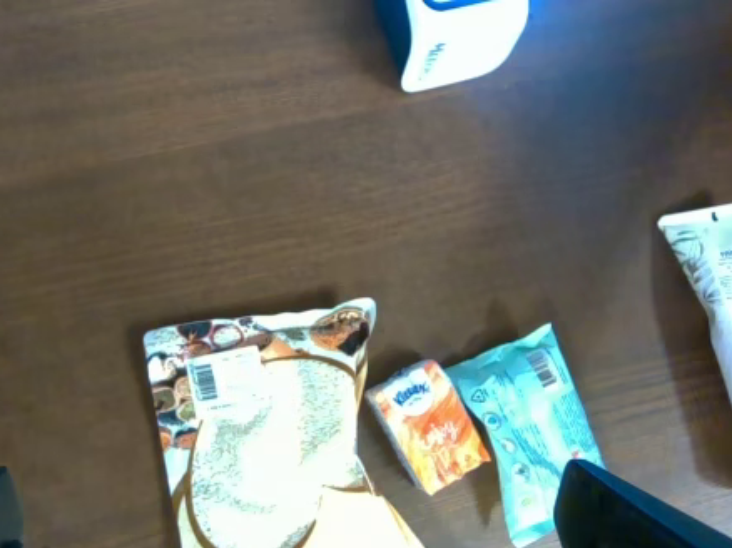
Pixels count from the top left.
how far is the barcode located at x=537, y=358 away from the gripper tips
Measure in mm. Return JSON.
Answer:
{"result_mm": 313}
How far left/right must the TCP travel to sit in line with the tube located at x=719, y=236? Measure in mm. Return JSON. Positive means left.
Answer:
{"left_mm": -317}
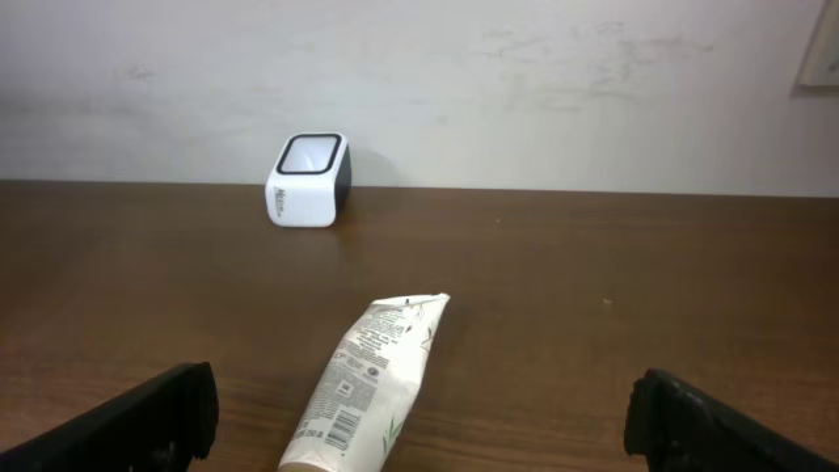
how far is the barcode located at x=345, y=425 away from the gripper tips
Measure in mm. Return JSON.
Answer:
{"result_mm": 164}
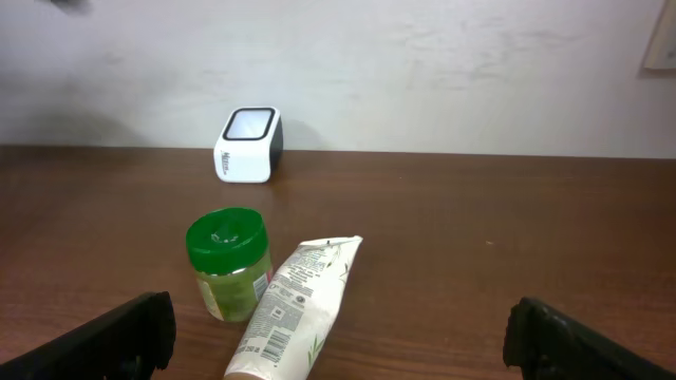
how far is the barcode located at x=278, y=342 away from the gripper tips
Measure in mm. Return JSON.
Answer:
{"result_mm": 164}
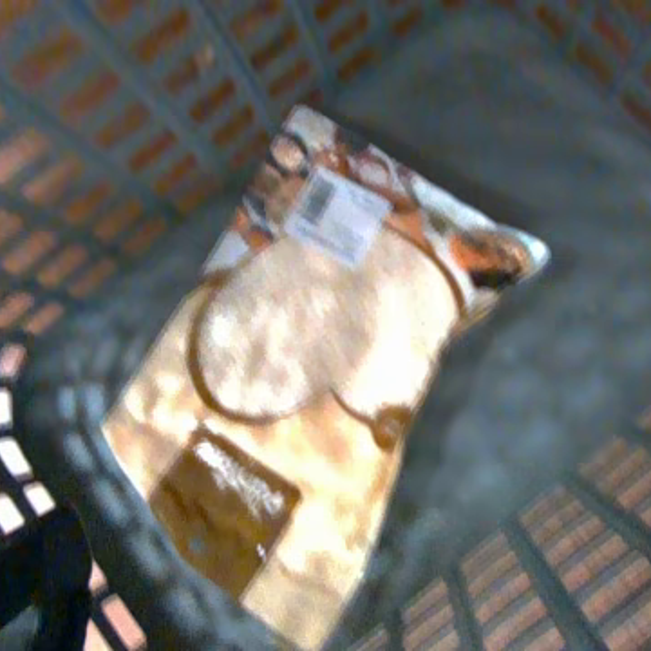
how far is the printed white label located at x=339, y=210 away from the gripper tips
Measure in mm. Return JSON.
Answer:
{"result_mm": 236}
